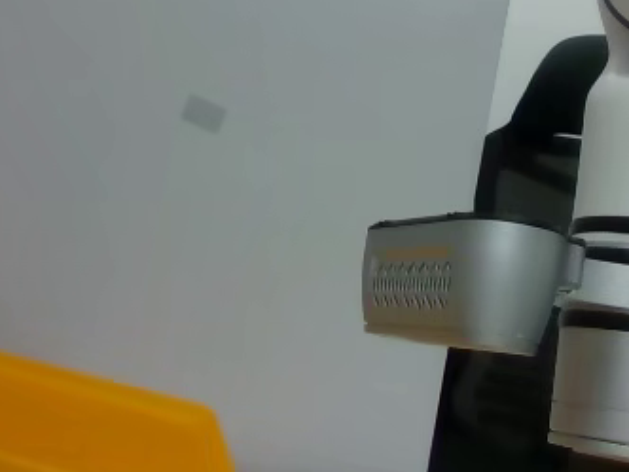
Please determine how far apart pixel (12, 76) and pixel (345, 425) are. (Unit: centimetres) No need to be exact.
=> ~36 centimetres.
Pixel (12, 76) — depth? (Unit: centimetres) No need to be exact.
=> ~84 centimetres.
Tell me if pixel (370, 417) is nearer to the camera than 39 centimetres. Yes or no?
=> No.
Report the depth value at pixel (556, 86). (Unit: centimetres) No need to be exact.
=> ~218 centimetres.
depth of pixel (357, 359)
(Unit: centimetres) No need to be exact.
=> ~84 centimetres.
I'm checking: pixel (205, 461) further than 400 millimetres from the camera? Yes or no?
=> Yes.
